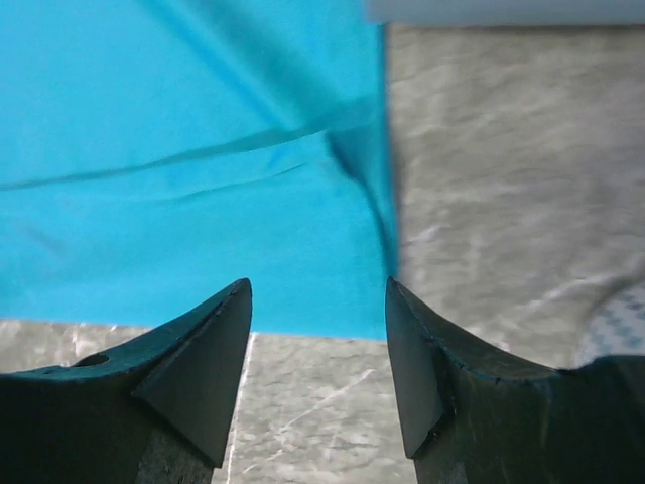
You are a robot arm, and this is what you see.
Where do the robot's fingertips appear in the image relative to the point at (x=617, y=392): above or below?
above

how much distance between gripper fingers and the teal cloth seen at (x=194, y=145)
14 centimetres

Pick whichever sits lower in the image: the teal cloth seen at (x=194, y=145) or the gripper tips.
the gripper tips

